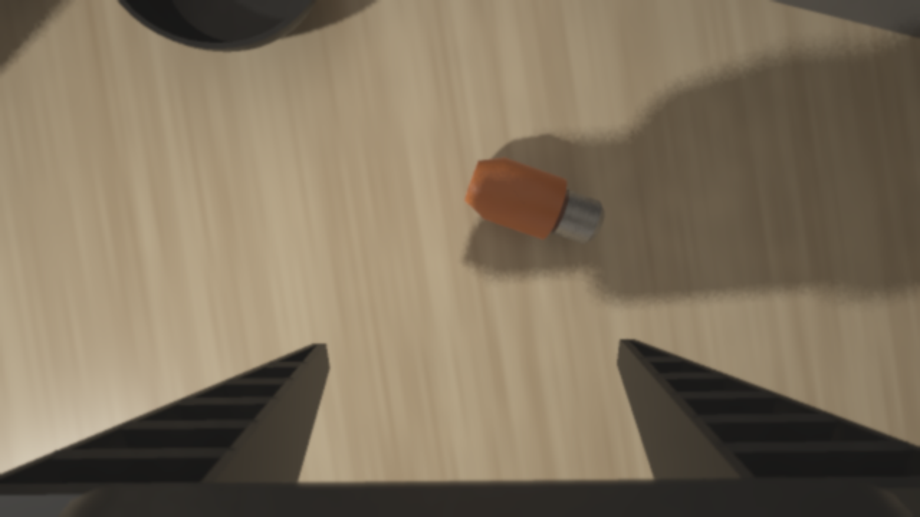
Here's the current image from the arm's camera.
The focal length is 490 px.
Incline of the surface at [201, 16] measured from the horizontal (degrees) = 0
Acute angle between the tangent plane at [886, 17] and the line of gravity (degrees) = 0
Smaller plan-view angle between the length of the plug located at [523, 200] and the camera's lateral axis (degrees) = 19
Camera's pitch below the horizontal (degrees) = 86
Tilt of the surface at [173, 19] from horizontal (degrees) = 62
